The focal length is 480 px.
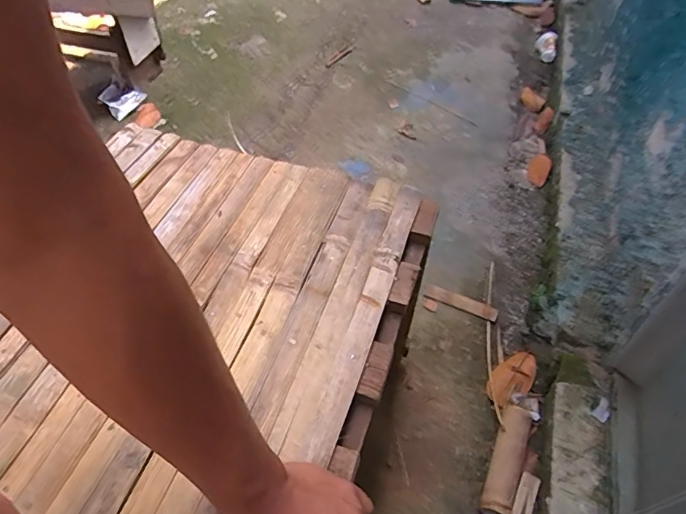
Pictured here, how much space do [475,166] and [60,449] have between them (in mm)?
1158

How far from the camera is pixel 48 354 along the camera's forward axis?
23.4 centimetres

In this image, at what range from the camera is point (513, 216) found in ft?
3.968

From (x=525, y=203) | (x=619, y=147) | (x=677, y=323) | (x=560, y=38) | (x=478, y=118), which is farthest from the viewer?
(x=560, y=38)

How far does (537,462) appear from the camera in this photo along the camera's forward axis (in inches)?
32.32

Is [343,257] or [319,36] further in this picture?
[319,36]

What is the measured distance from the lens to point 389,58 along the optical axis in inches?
66.20

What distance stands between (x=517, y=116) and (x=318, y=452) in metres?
1.323

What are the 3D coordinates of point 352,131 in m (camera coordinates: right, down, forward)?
(0.027, -0.368, 1.416)

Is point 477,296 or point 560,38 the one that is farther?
point 560,38

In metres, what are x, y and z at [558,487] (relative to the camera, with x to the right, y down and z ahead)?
(0.334, 0.357, 0.738)

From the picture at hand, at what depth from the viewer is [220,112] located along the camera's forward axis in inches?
57.54

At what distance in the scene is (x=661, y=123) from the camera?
0.848 m

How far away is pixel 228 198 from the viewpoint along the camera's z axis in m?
0.603

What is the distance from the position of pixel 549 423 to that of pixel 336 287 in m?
0.552

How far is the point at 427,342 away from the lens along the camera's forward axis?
3.173 feet

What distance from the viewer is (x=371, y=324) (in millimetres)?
480

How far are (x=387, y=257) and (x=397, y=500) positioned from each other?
0.467 metres

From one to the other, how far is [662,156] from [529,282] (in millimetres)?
357

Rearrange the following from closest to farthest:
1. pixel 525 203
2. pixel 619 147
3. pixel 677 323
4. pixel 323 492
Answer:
1. pixel 323 492
2. pixel 677 323
3. pixel 619 147
4. pixel 525 203

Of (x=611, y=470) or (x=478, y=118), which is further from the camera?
(x=478, y=118)

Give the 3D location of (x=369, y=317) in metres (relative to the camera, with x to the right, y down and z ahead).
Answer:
(0.027, 0.061, 0.485)

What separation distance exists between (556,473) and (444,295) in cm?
40.1
